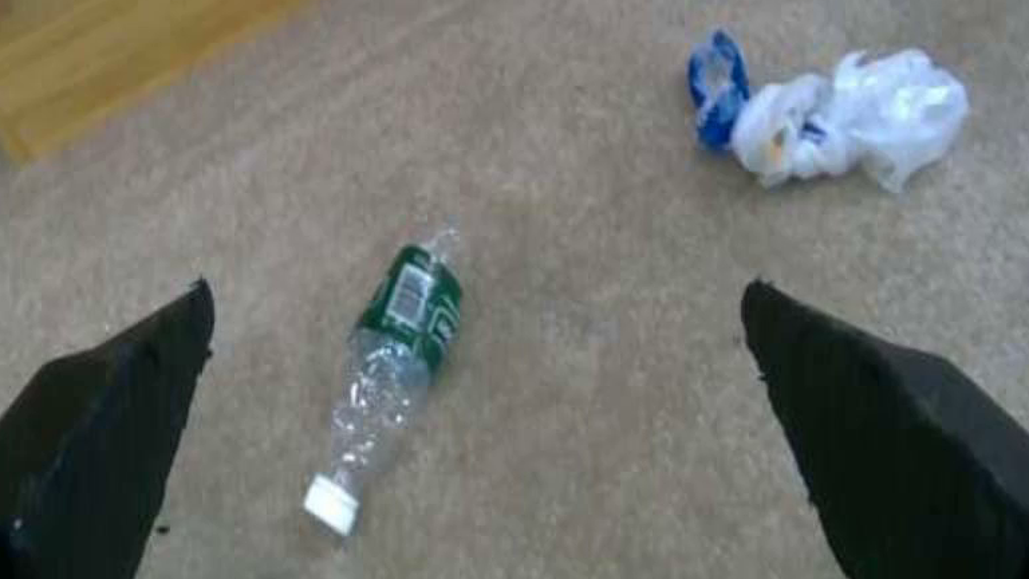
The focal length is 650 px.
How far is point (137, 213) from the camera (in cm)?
58.4
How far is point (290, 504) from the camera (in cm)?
41.3
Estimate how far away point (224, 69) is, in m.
0.67
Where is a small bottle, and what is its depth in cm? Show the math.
Location: (402, 335)
Opposite edges: (347, 355), (422, 396)
Size in pixels = sqrt((422 - 347)^2 + (396 - 355)^2) = 85 px
Actual size: about 5.0 cm
Depth = focal length * actual size / size in pixels = 650 * 5.0 / 85 = 38.2 cm
